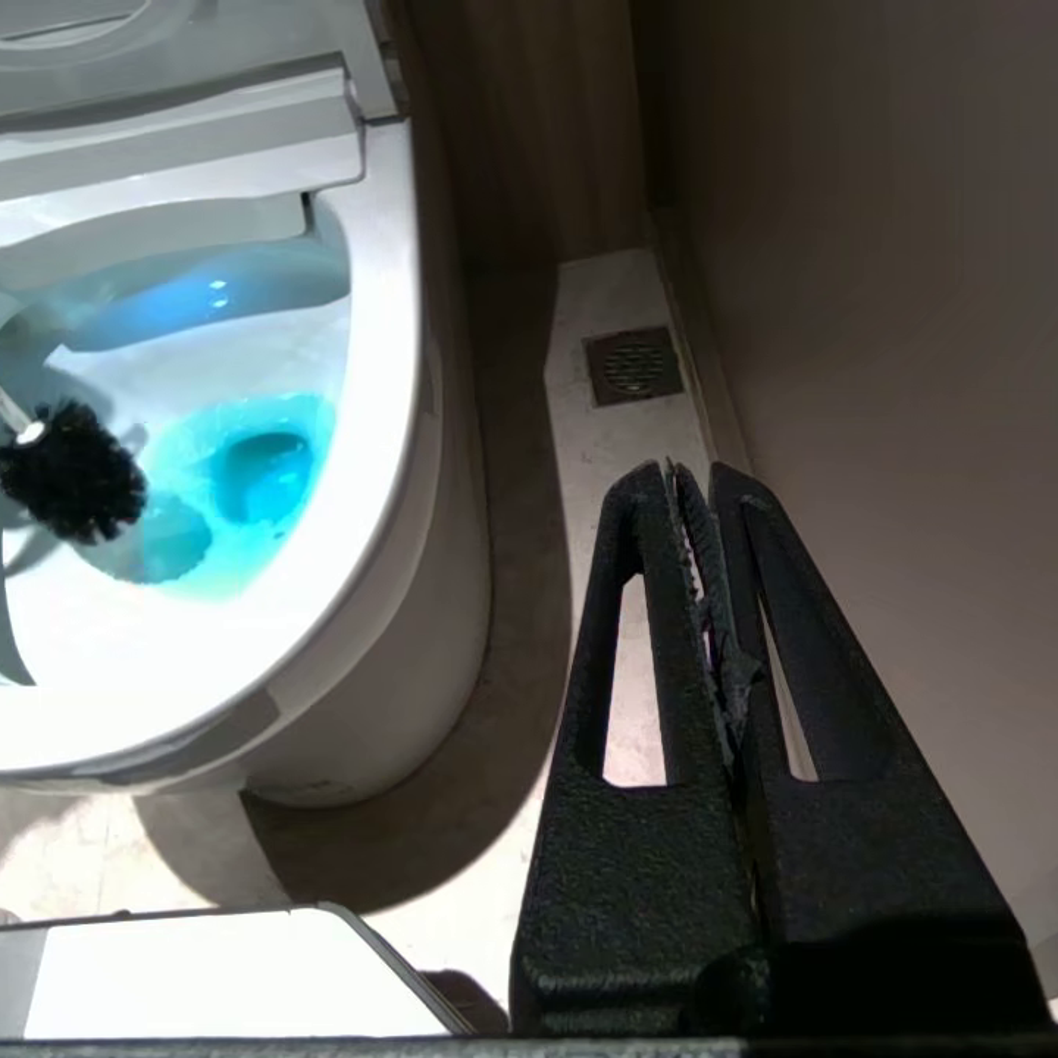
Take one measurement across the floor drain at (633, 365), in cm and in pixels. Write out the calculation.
True span ≈ 9.8 cm
Endpoints: (590, 373), (674, 358)
Span in pixels = √((674 - 590)² + (373 - 358)²) = 85 px
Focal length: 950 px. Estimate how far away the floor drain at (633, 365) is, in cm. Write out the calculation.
Distance from the camera = focal length · true span / span in pixels = 950 · 9.8 / 85 = 109.5 cm
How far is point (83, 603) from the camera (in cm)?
65.2
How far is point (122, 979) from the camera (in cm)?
53.0
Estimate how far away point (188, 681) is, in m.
0.470
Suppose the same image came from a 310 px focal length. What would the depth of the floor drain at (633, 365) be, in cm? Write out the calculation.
Distance from the camera = focal length · true span / span in pixels = 310 · 9.8 / 85 = 35.7 cm
